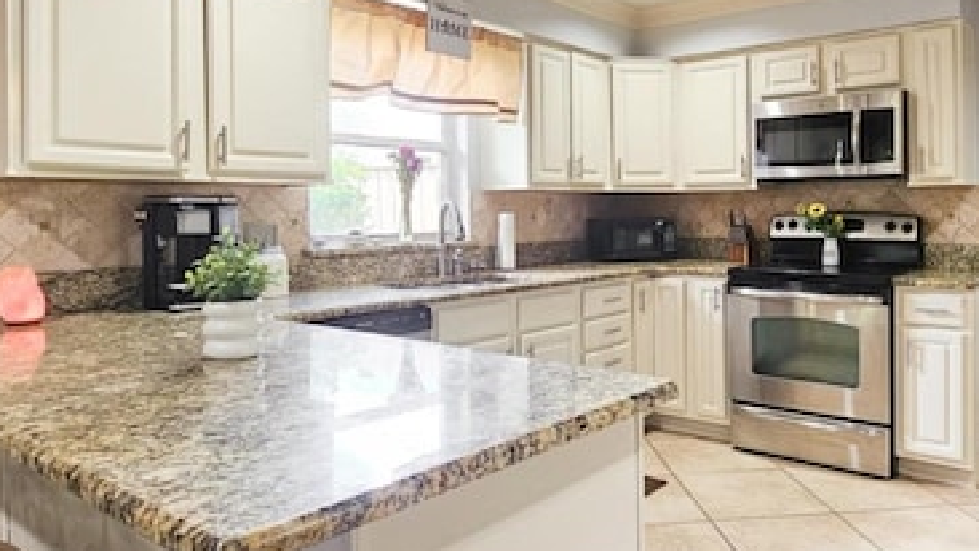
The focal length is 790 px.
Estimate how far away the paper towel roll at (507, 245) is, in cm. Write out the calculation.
Opposite edges: (506, 211), (506, 271)
Physical size ≈ 31.6 cm
Apparent size = 271 - 211 = 60 px
Distance = focal length * physical size / apparent size = 790 * 31.6 / 60 = 416.1 cm
